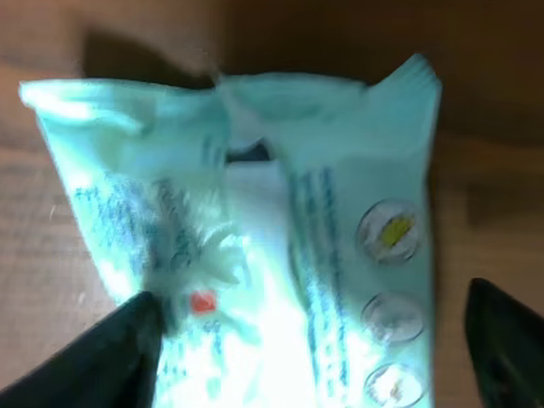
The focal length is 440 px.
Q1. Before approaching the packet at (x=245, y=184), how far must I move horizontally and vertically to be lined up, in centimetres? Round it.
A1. 1 to the left, then 3 up

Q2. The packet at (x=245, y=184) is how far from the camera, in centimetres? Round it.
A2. 9

